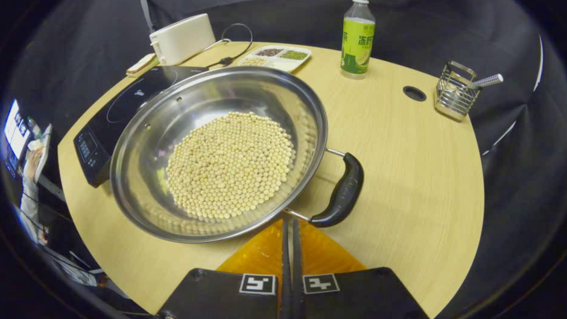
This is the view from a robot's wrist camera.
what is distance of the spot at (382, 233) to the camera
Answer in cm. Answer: 18.2
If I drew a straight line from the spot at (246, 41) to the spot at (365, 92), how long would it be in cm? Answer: 52.3
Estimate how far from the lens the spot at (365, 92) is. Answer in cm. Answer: 34.1
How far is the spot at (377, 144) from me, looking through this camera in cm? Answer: 26.1
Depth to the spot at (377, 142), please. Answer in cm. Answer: 26.3
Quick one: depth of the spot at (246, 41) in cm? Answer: 58.9
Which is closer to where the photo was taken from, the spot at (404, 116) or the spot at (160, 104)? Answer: spot at (160, 104)
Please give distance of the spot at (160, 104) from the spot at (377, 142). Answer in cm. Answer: 33.2
